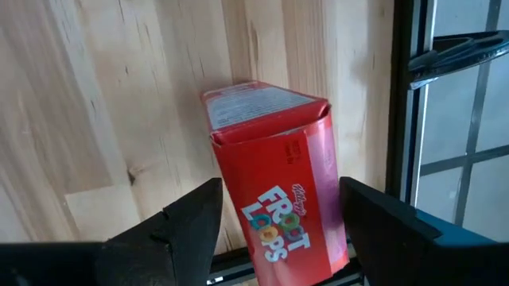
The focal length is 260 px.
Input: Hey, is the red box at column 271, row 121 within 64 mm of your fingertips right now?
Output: Yes.
